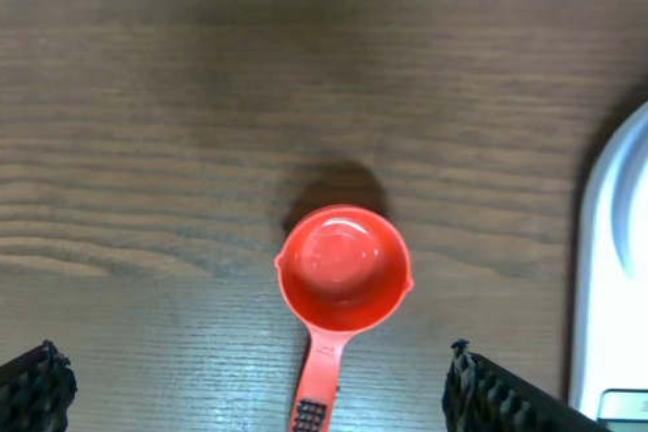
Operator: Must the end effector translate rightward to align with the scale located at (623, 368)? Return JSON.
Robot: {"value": true}
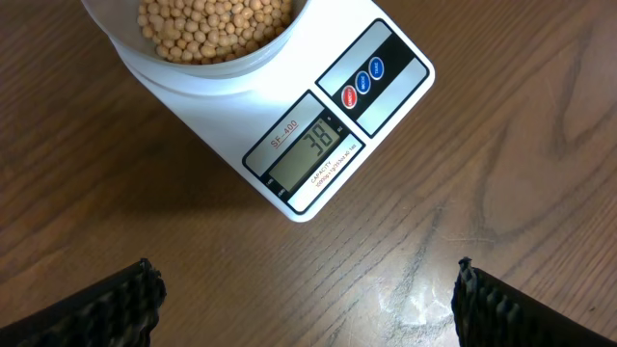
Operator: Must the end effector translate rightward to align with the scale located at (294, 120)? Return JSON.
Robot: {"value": false}
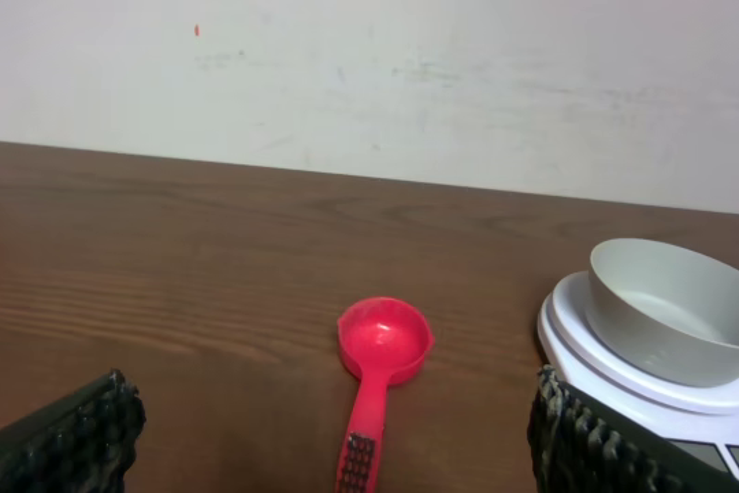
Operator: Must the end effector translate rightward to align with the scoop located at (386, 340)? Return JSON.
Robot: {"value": true}
